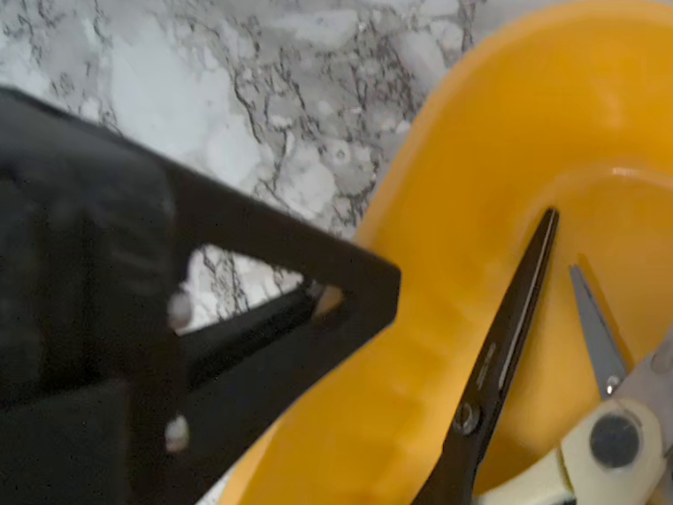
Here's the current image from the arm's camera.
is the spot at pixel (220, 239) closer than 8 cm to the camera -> No
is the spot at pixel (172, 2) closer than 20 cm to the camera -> No
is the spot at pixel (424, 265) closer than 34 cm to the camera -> Yes
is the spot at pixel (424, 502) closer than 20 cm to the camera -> Yes
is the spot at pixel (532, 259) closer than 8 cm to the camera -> No
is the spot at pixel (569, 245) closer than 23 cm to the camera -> Yes
